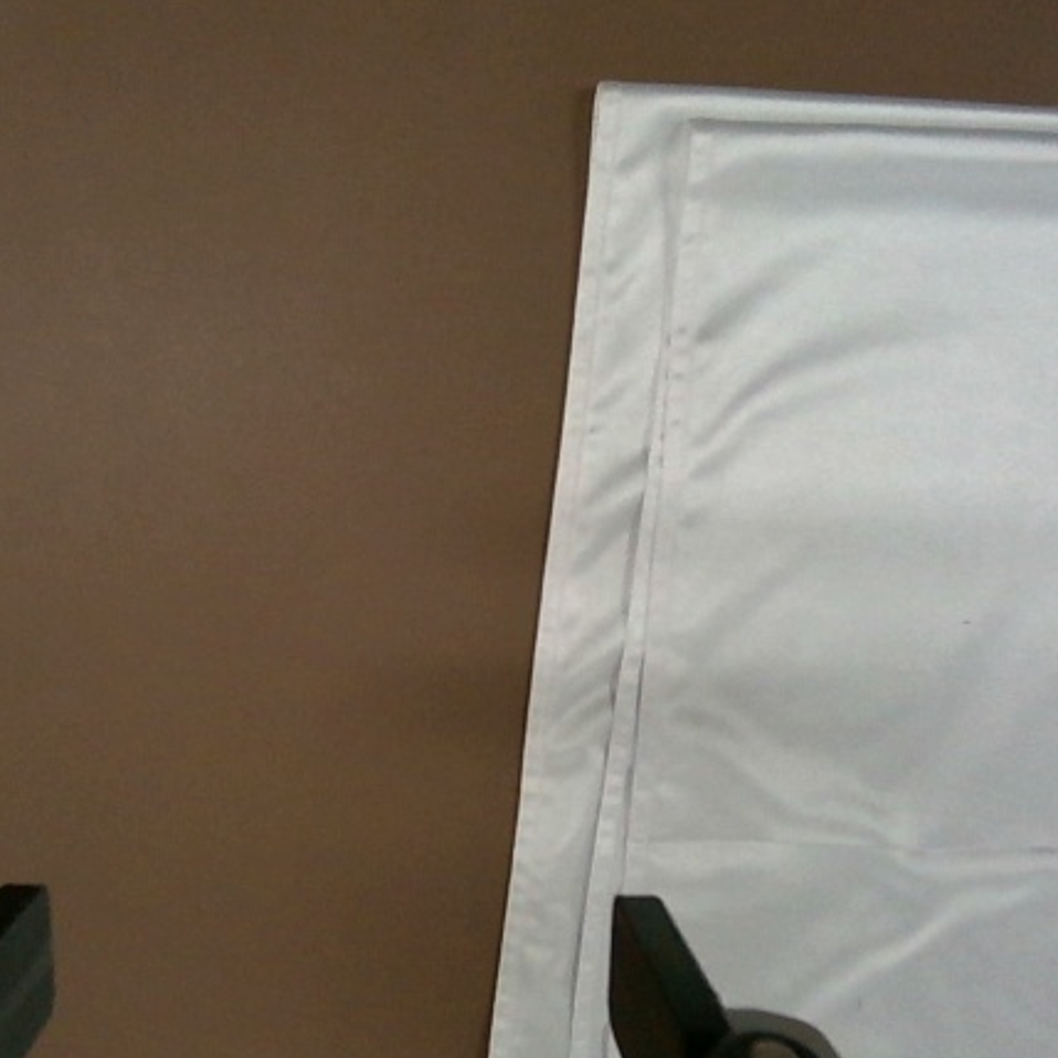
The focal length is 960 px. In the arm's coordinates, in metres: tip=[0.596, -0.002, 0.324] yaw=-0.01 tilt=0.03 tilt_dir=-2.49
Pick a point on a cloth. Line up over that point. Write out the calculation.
Cloth: at (854, 709)
Going straight down, the gripper lands at: (390, 630)
Offset right in the picture ≈ 0.237 m
Offset up in the picture ≈ -0.045 m
Picture right, in the arm's axes = (cos(yaw), sin(yaw)) = (cos(-0.01), sin(-0.01)) = (1.000, -0.010)
Picture up, in the arm's axes = (-sin(yaw), cos(yaw)) = (0.010, 1.000)
Move = offset right × picture right + offset up × picture up = 0.237 × (1.000, -0.010) + (-0.045) × (0.010, 1.000) = (0.237, -0.047) m
Target = tip + move = (0.596, -0.002) + (0.237, -0.047) = (0.833, -0.049) m
Length of the move = √(0.237² + (-0.047)²) = 0.242 m
Lined up before the move (within 0.02 m)? 0.242 ≥ 0.02, so no
